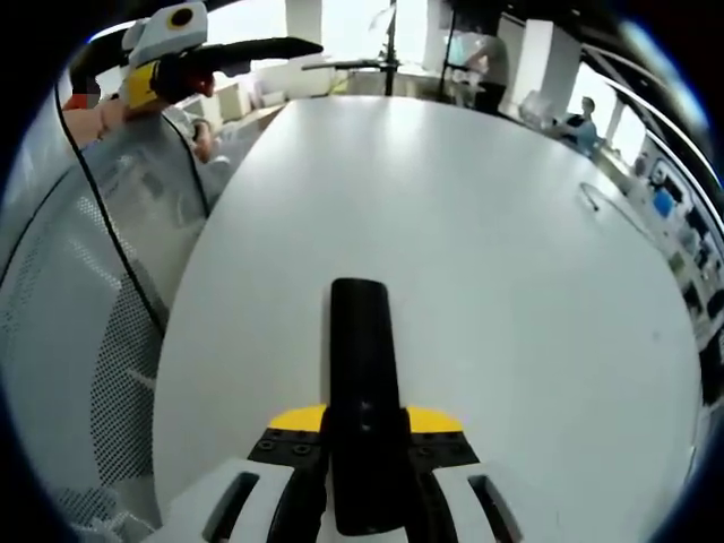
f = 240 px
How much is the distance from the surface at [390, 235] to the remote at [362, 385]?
0.126 metres
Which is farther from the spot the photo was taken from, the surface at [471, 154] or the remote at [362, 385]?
the surface at [471, 154]
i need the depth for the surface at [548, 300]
0.164 metres
